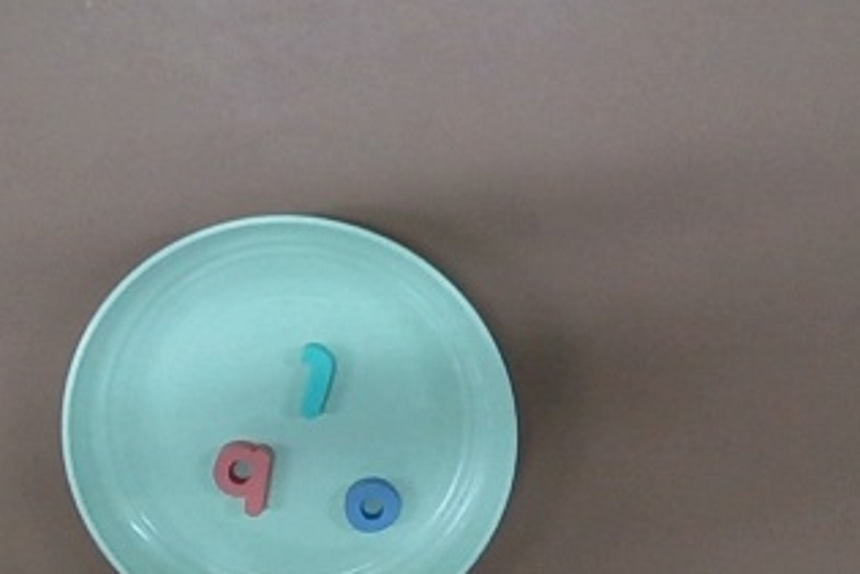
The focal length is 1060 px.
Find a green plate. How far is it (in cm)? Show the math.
Position in the image: (191, 365)
Opposite edges: (63, 431), (515, 431)
Size in pixels = 515 - 63 = 452 px
Actual size ≈ 19.7 cm
Distance = focal length * actual size / size in pixels = 1060 * 19.7 / 452 = 46.2 cm
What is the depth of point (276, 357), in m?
0.47
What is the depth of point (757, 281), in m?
0.47
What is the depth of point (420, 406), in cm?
47.4
